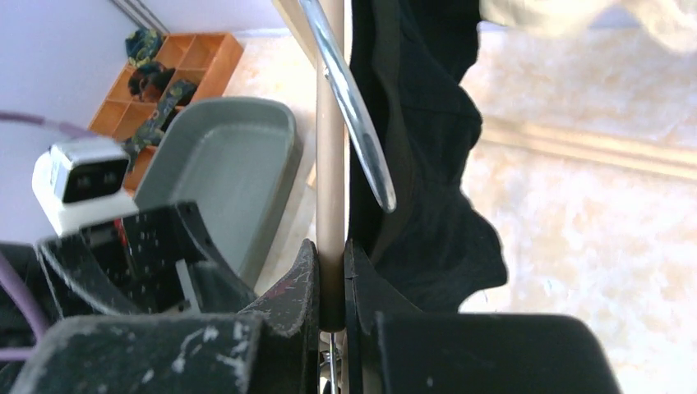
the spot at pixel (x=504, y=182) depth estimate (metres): 0.428
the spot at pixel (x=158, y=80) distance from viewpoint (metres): 0.668
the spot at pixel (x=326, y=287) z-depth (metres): 0.120
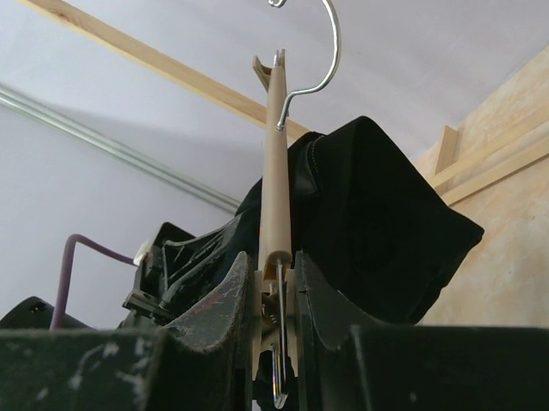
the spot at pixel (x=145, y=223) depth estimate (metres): 0.918
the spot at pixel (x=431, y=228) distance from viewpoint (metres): 0.224
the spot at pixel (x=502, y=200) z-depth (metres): 0.372
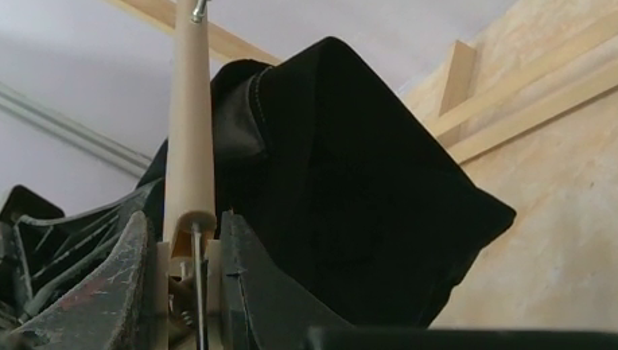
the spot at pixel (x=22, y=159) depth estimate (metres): 0.876
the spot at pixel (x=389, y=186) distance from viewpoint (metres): 0.240
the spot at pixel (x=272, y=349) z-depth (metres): 0.066
